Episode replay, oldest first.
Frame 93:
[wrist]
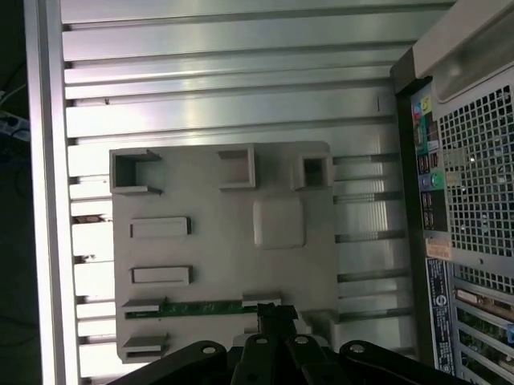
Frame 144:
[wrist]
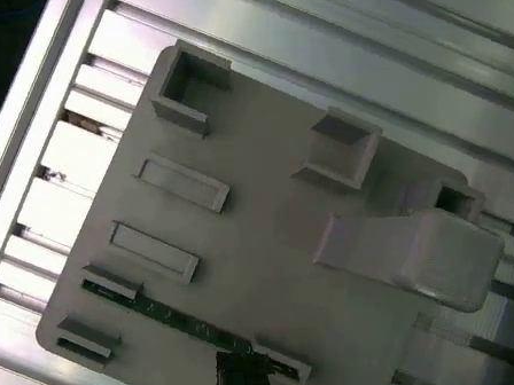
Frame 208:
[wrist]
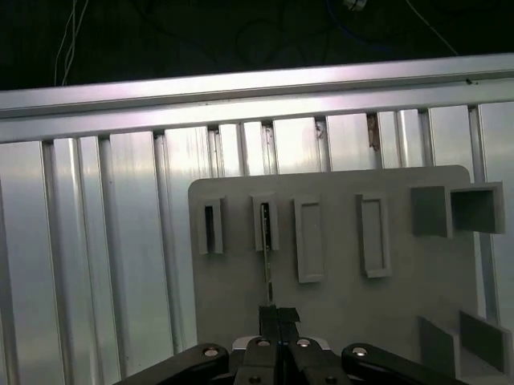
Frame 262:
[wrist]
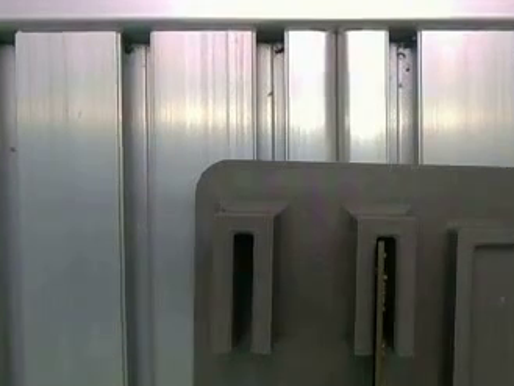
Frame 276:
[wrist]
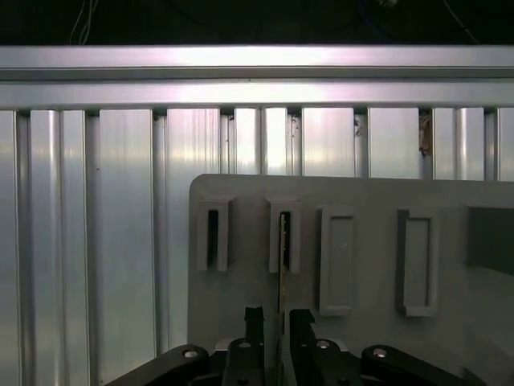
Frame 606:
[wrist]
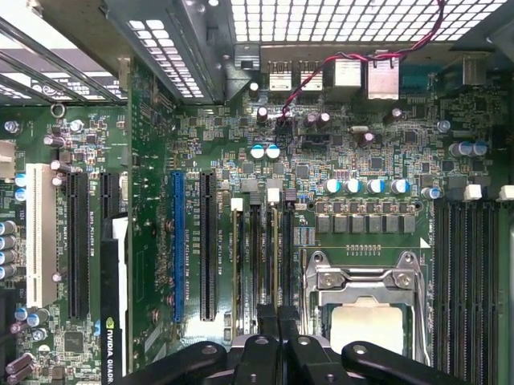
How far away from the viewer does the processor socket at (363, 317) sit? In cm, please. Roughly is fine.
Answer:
19
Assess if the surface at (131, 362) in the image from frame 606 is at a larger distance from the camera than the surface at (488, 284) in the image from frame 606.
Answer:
No.
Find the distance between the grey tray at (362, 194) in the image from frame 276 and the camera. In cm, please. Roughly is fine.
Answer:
18
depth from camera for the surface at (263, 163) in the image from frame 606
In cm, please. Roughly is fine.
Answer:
20
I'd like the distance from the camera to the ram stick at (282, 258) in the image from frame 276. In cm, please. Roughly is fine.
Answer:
16
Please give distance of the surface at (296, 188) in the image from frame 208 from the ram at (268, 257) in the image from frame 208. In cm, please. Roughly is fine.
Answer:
5
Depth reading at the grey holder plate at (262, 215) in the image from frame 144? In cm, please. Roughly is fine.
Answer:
29
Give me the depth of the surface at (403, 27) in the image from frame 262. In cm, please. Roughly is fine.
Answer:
18
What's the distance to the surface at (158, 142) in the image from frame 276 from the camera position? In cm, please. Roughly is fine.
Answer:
19
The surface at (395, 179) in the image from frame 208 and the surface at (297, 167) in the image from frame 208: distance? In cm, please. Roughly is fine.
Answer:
7
